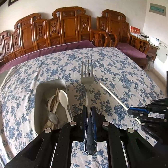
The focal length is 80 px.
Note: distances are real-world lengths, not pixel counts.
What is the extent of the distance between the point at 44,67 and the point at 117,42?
77.2 cm

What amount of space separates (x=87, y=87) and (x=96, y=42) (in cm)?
103.2

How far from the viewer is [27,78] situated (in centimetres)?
40.7

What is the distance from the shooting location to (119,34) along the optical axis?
3.989 ft

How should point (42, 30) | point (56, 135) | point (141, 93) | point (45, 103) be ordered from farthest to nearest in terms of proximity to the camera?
point (42, 30), point (141, 93), point (45, 103), point (56, 135)

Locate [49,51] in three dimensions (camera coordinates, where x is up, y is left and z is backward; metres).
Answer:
(0.444, 0.471, -0.951)

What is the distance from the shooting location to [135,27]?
113.5 cm

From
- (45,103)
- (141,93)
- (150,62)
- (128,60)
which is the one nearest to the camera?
(45,103)

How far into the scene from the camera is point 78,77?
15.65 inches

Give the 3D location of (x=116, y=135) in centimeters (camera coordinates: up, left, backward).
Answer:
(-4.6, -2.8, -5.7)

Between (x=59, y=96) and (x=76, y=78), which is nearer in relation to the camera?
(x=59, y=96)

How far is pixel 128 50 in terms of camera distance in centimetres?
93.7

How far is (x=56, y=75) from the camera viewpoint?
417 millimetres

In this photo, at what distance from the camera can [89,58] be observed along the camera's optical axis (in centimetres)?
54.0

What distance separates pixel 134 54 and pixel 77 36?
889 millimetres

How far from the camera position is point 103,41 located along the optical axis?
2.783 feet

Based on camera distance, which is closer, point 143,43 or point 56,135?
point 56,135

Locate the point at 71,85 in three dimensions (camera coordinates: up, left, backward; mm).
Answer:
(-7, 57, -363)

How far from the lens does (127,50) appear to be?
91.8 centimetres

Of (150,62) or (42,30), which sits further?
(150,62)

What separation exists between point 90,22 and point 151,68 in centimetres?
157.8

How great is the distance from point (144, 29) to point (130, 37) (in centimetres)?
70.6

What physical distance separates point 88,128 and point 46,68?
18.45 inches
